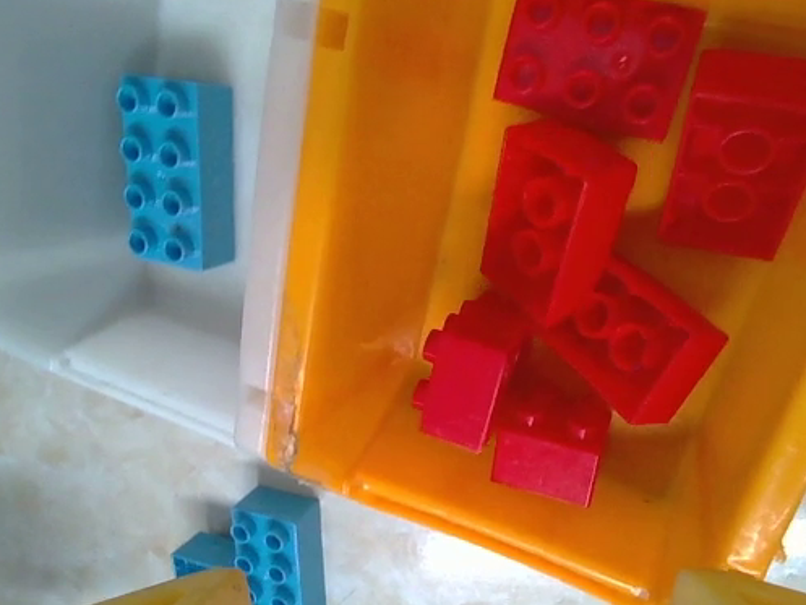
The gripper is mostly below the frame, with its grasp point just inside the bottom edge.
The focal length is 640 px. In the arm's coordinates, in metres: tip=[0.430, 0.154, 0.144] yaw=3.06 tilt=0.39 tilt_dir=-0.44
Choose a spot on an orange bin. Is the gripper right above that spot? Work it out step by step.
Orange bin: at (368, 286)
Where the gripper would land: (582, 384)
Offset right in the picture ~ -0.055 m
Offset up in the picture ~ 0.029 m
Picture right, in the arm's axes = (cos(yaw), sin(yaw)) = (cos(3.06), sin(3.06)) = (-0.997, 0.082)
Picture up, in the arm's axes = (-sin(yaw), cos(yaw)) = (-0.082, -0.997)
Move = offset right * picture right + offset up * picture up = -0.055 * (-0.997, 0.082) + 0.029 * (-0.082, -0.997) = (0.052, -0.033) m
New position = tip + move = (0.430, 0.154) + (0.052, -0.033) = (0.482, 0.121) m
Length of the move = sqrt(0.052**2 + (-0.033)**2) = 0.062 m
Lined up (within 0.02 m)? 0.062 >= 0.02, so no
